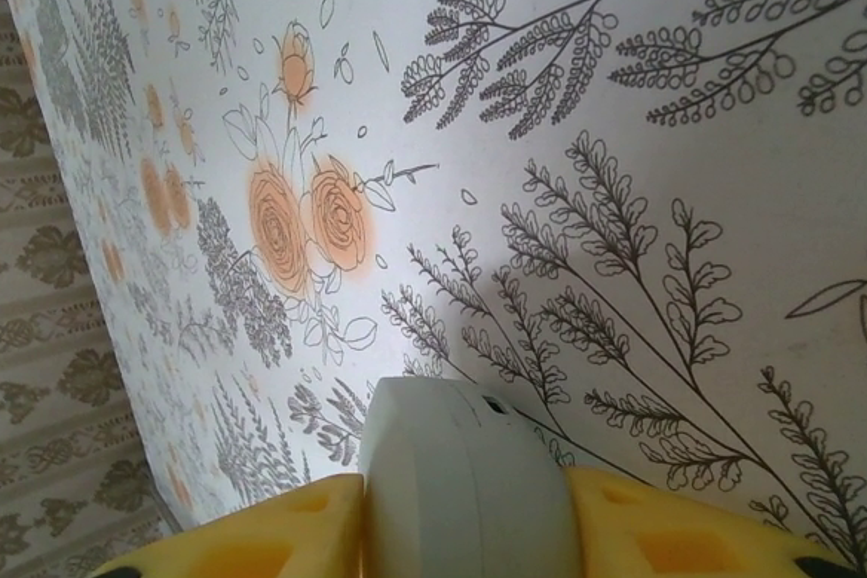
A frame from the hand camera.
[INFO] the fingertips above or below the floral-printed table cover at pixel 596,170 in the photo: below
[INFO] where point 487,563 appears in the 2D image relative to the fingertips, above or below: below
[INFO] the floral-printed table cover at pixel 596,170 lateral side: right
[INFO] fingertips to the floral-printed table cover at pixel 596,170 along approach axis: 0.5in
